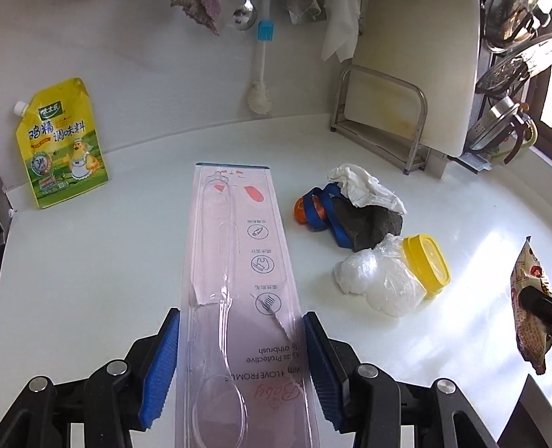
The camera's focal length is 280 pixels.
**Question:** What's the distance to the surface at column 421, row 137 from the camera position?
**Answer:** 43.9 cm

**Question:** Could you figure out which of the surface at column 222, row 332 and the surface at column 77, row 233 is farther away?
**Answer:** the surface at column 77, row 233

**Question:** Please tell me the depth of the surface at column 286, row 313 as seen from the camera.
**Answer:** 12.6 cm

